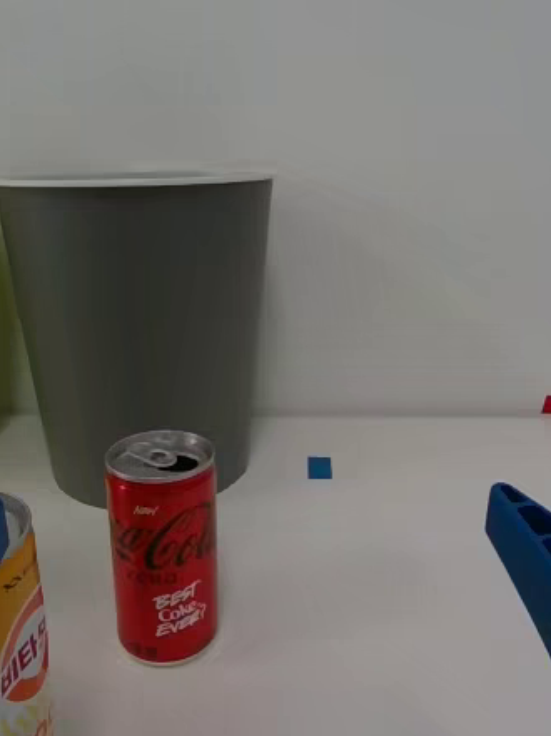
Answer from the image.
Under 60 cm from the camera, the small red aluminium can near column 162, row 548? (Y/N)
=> Y
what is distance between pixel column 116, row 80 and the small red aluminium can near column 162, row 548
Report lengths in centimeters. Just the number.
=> 40.4
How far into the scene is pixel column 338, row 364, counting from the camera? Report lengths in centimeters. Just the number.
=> 62.5
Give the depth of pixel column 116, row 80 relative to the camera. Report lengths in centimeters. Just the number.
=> 53.1
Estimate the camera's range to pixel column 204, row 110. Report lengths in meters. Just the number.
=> 0.542
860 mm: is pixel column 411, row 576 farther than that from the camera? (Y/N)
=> N
